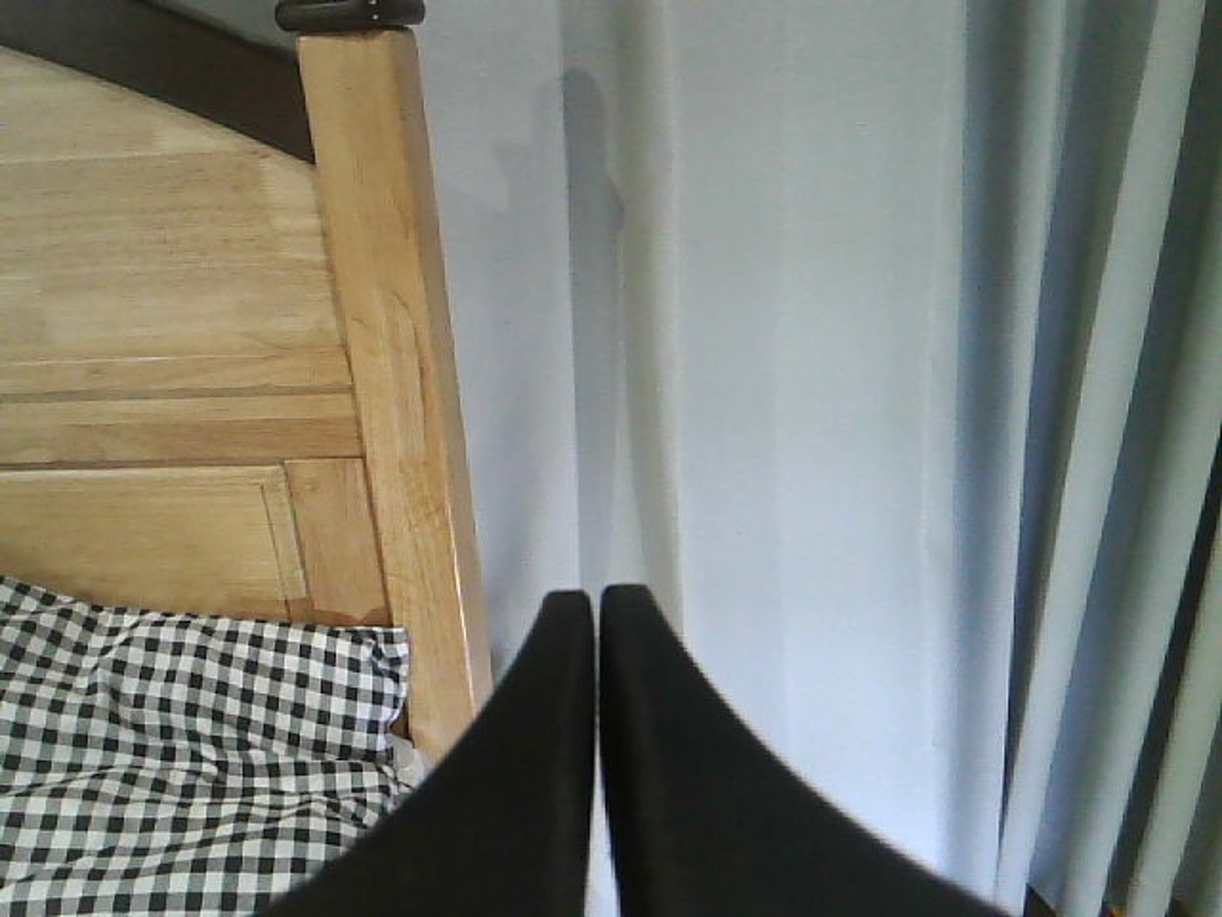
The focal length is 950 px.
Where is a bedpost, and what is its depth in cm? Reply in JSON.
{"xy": [358, 75], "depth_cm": 59.2}
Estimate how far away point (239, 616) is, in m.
0.77
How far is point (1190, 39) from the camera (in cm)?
72.3
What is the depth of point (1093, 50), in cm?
76.4
